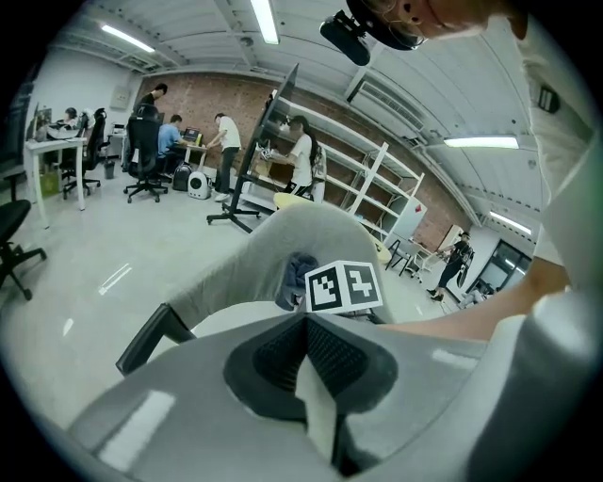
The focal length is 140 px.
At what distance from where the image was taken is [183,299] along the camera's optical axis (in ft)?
0.56

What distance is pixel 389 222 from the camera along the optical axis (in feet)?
8.90

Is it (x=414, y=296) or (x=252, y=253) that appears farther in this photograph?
(x=414, y=296)

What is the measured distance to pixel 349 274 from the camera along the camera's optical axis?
17.4cm

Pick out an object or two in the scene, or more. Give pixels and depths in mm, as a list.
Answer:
- cloth [294, 277]: 314 mm

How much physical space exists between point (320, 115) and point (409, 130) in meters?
1.64

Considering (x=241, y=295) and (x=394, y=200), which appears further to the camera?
(x=394, y=200)

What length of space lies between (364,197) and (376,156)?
95.8 centimetres

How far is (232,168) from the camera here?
2628 mm

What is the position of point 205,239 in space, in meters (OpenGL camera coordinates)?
(-0.960, 0.035, -1.245)

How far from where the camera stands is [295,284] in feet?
1.03

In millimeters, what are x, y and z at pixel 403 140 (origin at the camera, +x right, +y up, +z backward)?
(2066, 2118, -2201)

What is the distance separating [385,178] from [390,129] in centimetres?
103.3

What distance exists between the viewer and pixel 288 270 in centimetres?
32.0

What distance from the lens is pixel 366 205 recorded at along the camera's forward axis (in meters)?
2.93

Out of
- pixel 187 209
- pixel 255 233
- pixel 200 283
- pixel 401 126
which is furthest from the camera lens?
pixel 401 126

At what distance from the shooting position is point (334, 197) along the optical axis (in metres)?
2.89

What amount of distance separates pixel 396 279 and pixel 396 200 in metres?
1.64
